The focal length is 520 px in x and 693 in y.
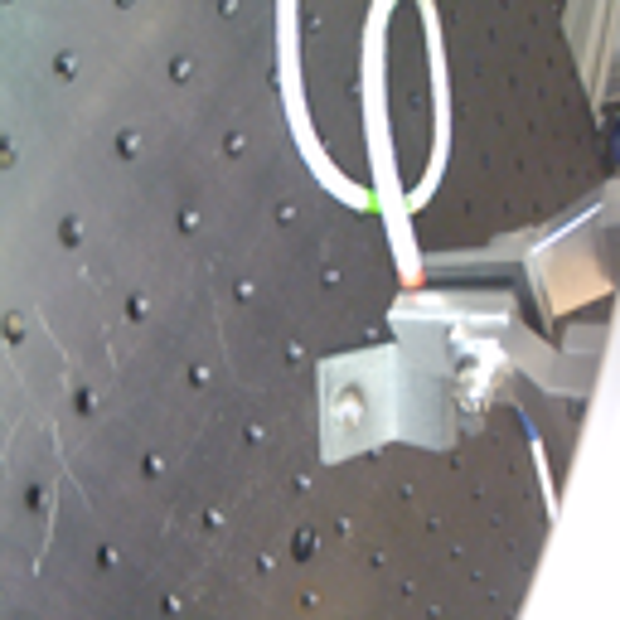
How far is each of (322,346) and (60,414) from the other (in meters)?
0.089

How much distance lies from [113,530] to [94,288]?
0.052 m

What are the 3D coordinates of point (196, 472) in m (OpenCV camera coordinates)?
(-0.033, 0.036, 0.151)

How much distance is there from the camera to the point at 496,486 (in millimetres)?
249

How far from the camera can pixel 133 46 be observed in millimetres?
136

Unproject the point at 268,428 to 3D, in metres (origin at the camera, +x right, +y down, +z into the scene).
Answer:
(-0.012, 0.028, 0.166)

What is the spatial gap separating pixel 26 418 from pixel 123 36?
3.30 inches

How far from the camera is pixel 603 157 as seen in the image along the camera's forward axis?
33.0 centimetres

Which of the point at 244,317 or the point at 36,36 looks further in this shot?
the point at 244,317

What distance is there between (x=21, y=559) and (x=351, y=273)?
129 mm

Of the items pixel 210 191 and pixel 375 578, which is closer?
pixel 210 191

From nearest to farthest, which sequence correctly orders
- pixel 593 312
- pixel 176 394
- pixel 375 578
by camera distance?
pixel 176 394 → pixel 375 578 → pixel 593 312

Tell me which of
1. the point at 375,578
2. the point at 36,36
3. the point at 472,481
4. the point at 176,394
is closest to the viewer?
the point at 36,36

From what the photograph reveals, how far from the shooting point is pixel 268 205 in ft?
0.539

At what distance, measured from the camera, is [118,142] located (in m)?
0.142

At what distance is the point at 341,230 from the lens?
0.182 meters

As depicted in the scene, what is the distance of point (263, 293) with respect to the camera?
0.164m

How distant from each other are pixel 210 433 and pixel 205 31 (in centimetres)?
9.3

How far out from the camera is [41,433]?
124mm

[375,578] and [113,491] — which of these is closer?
[113,491]

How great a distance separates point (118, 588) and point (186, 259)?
0.076m

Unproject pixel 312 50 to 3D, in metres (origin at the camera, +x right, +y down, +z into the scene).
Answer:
(0.002, -0.070, 0.173)

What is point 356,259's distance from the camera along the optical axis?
18.7 cm
